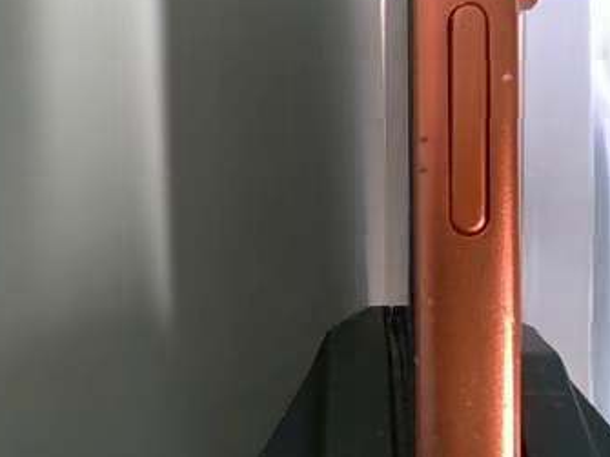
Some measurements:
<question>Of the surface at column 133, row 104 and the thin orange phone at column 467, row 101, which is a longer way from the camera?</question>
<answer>The surface at column 133, row 104 is the farther one.</answer>
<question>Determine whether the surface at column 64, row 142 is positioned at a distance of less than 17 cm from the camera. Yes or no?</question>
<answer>yes</answer>
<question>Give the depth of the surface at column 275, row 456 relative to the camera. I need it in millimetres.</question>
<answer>Maybe 68 mm.</answer>
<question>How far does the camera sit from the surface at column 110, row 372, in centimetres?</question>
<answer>I'd estimate 8 cm.</answer>
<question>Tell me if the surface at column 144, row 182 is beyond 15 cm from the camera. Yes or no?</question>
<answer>no</answer>
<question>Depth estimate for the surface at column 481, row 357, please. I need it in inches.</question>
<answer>2 in or so.</answer>
